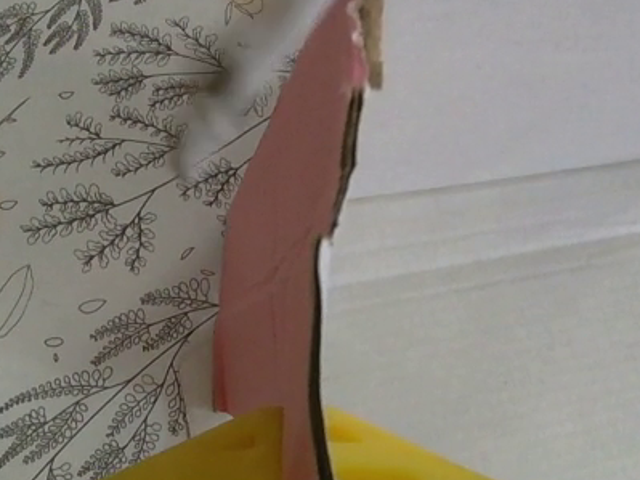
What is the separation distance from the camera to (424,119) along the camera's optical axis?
21.0 centimetres

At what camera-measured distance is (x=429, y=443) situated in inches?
6.98

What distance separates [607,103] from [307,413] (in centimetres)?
20.0

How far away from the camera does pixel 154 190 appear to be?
0.584ft

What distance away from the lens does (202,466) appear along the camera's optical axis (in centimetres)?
7.4

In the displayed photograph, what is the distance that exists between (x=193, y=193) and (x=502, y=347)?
10.3 centimetres

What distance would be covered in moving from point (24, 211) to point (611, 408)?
181 millimetres

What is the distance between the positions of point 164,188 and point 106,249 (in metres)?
0.024

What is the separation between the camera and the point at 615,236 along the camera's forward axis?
0.707ft

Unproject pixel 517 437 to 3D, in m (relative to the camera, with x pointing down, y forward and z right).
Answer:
(0.056, 0.185, 0.056)

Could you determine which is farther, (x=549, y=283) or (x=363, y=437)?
(x=549, y=283)

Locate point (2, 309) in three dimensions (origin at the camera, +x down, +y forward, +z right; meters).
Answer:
(0.018, 0.158, -0.083)

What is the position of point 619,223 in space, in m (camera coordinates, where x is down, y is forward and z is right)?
(-0.006, 0.218, 0.101)

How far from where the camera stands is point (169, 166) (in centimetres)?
18.1

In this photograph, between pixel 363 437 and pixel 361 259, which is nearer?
pixel 363 437

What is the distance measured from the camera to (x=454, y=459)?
0.178 metres

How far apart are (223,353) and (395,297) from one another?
55 millimetres

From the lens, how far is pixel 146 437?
0.158 meters

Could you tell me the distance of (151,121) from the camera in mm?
184

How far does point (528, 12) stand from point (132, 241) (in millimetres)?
170

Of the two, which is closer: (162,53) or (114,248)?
(114,248)

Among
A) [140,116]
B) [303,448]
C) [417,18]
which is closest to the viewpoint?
[303,448]

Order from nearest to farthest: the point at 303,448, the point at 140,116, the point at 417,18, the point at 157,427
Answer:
the point at 303,448
the point at 157,427
the point at 140,116
the point at 417,18
